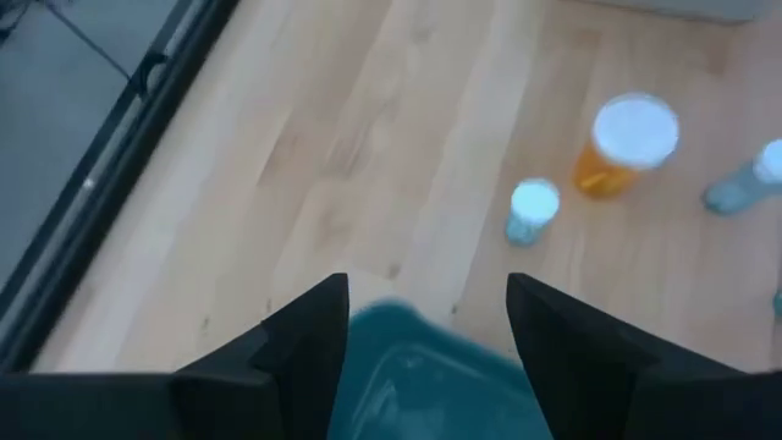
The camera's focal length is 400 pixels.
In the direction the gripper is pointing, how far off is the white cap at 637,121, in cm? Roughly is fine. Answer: About 14 centimetres along the axis.
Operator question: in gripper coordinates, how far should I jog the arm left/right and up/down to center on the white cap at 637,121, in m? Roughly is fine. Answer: Go 0.13 metres right and 0.03 metres up.
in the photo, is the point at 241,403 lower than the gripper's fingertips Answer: Yes.
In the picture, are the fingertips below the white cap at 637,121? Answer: Yes.
